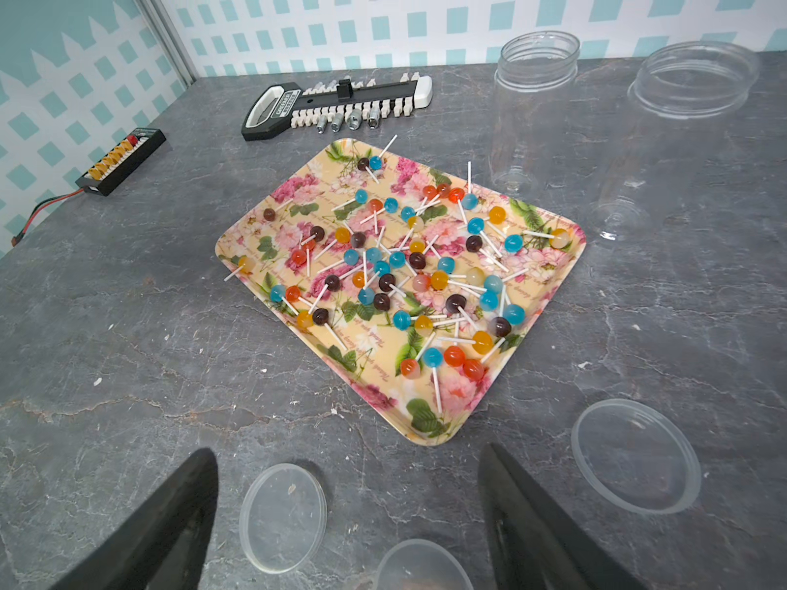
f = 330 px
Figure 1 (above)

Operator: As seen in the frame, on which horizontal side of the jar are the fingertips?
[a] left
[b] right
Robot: a
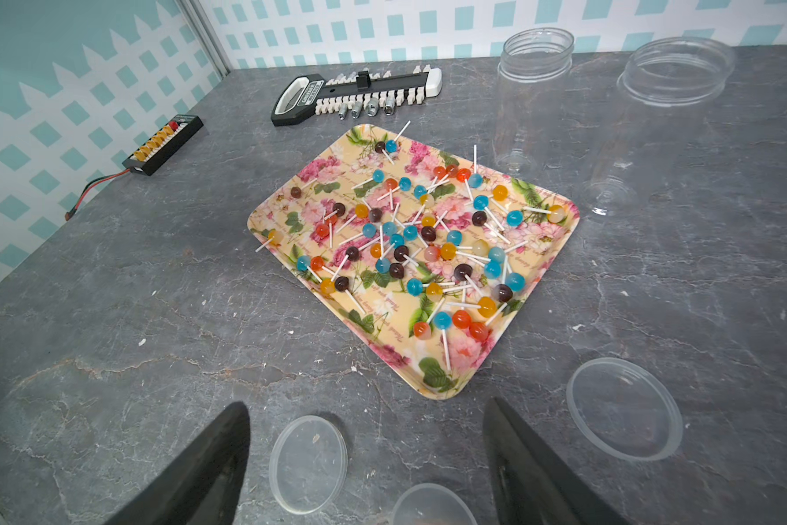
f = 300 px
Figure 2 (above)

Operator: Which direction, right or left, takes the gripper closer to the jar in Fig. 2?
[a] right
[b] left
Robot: a
